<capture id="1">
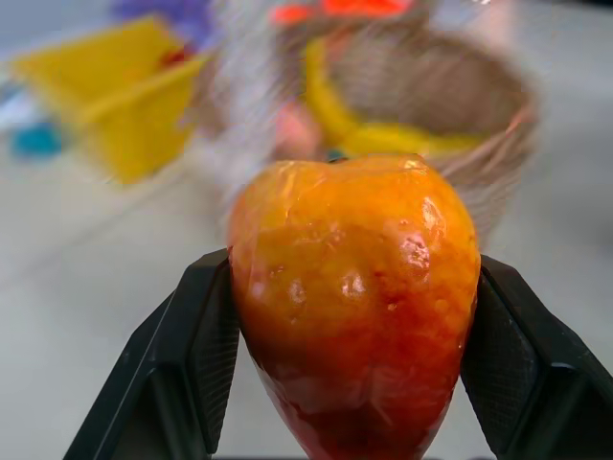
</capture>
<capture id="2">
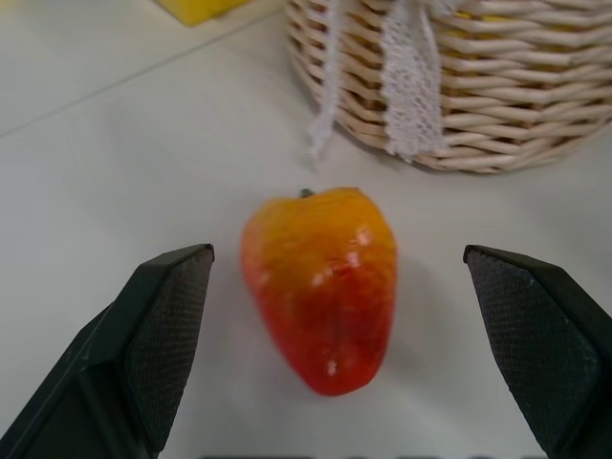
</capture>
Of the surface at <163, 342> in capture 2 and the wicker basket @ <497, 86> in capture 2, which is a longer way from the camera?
The wicker basket @ <497, 86> in capture 2.
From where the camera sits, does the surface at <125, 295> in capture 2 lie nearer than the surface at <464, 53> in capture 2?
Yes.
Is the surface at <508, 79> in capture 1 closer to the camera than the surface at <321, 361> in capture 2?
No.
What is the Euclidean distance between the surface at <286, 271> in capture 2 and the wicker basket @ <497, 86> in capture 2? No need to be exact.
Approximately 0.11m.
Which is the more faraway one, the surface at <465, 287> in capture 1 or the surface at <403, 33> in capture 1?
The surface at <403, 33> in capture 1.
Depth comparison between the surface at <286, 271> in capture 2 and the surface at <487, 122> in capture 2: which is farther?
The surface at <487, 122> in capture 2.
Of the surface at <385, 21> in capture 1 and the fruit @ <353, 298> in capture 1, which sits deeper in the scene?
The surface at <385, 21> in capture 1.
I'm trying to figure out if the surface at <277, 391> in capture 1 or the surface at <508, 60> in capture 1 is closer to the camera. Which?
The surface at <277, 391> in capture 1.
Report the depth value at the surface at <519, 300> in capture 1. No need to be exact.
Approximately 0.07m.
